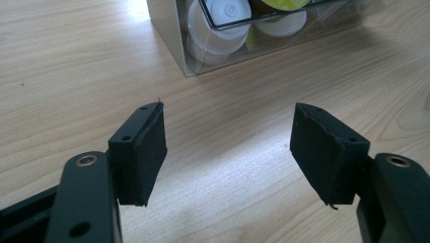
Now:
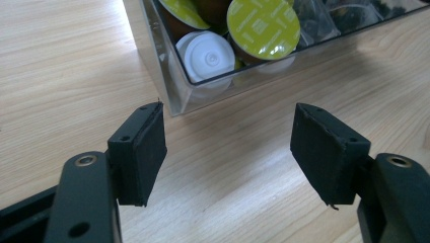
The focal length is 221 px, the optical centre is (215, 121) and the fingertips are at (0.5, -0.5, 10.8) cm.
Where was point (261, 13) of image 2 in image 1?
out of view
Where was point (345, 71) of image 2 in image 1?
[351, 43]
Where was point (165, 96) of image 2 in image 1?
[181, 56]
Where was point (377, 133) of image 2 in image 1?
[381, 96]
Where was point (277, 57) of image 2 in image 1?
[291, 8]
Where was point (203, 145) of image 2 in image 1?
[216, 101]
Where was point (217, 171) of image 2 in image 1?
[230, 123]
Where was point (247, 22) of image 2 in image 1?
out of view
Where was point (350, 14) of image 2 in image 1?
out of view
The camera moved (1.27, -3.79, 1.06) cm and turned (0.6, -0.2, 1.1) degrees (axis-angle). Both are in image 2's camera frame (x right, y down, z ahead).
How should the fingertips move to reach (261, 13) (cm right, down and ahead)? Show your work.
Match in image 1: out of view, so can't triangulate
Estimated depth ≈ 14.9 cm
Right of the camera = (x − centre x) × depth ÷ focal length = (261 − 215) × 14.9 ÷ 221 = 3.1 cm
Down from the camera = (y − centre y) × depth ÷ focal length = (13 − 121) × 14.9 ÷ 221 = -7.3 cm
Offset = (right, down, depth) − fingertips = (3.1, -7.3, 14.9) − (0.5, -0.5, 10.8) = (2.6, -6.8, 4.1) cm
Between the fingers? no
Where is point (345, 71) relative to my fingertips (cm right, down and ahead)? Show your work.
Match in image 1: (351, 43)
Lens distortion: small
Corrected for the turn = (351, 43) rotated by (-0.6, 0.2, -1.1) degrees = (350, 43)
Shift in y = 43 − 71 = -28 px
Pixels from centre = 43 − 121 = -78 px
Depth = (focal length × move down − pixels from centre × move ahead) ÷ shift = (221 × (-3.79) − (-78) × 1.06) ÷ (-28) = (-837.59 − (-82.68)) ÷ (-28) = -754.91 ÷ (-28) = 27.0 cm
Right of the camera ≈ 16.1 cm
Down from the camera ≈ -6.2 cm
Offset = (right, down, depth) − fingertips = (16.1, -6.2, 27.0) − (0.5, -0.5, 10.8) = (15.6, -5.7, 16.2) cm
Between the fingers? no
